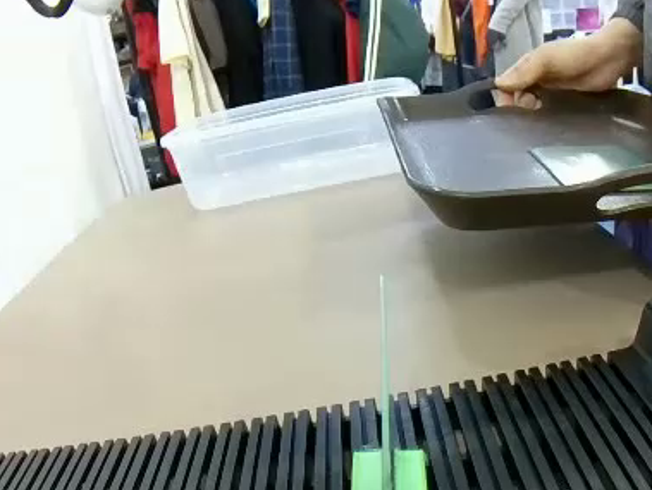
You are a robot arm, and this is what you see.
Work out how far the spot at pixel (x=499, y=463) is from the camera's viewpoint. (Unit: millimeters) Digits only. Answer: 224
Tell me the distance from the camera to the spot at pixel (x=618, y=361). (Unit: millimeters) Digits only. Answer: 266
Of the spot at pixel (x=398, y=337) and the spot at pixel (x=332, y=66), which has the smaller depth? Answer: spot at pixel (x=398, y=337)
